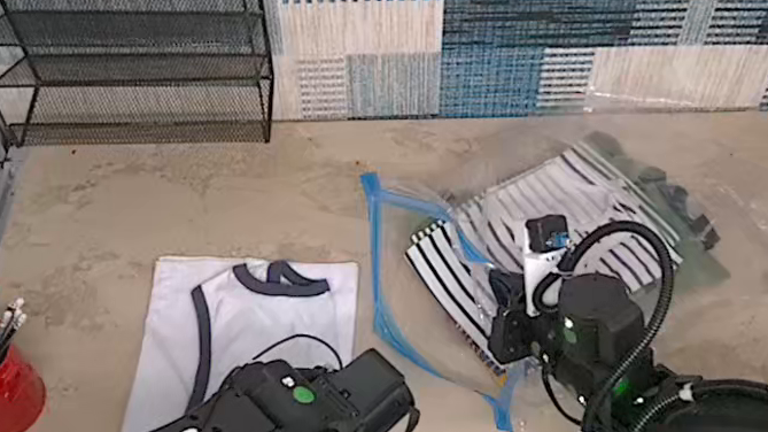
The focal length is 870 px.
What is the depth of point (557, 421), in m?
0.942
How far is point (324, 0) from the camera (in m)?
1.114
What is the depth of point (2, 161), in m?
1.237
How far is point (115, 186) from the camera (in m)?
1.177
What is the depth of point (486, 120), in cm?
127.5
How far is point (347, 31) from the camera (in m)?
1.151
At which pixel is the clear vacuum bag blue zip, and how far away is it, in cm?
(563, 263), 78.5 cm
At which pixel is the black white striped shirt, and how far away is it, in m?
(598, 217), 1.077 m
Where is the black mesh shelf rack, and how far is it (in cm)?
(86, 12), 111.9 cm
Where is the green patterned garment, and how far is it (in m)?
(695, 230), 1.089 m
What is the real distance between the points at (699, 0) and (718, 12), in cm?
3.8
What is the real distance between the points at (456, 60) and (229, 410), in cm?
73.0
